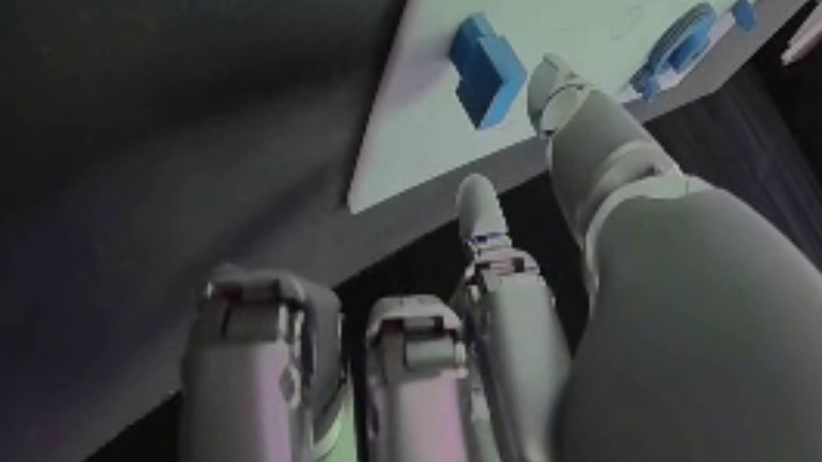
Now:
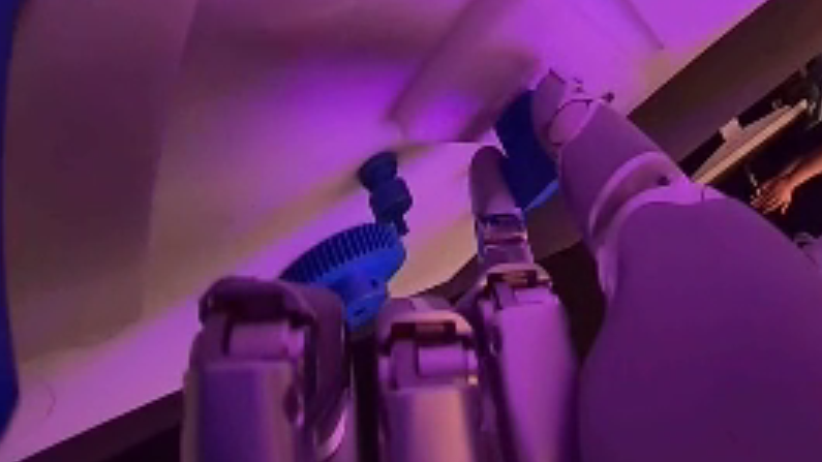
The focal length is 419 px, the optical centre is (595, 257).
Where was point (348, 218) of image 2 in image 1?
out of view
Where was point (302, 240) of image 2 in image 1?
[683, 7]
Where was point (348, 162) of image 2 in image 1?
out of view
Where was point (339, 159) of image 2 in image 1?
out of view
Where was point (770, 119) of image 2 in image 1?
out of view
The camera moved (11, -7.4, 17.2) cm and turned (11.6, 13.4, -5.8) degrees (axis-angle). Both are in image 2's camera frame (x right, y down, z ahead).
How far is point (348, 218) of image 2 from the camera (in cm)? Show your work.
Match in image 1: out of view, so can't triangulate
Depth ~ 14.0 cm
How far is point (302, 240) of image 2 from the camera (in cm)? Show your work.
Match in image 1: (683, 7)
Lens distortion: too large to triangulate
Depth ~ 12.8 cm
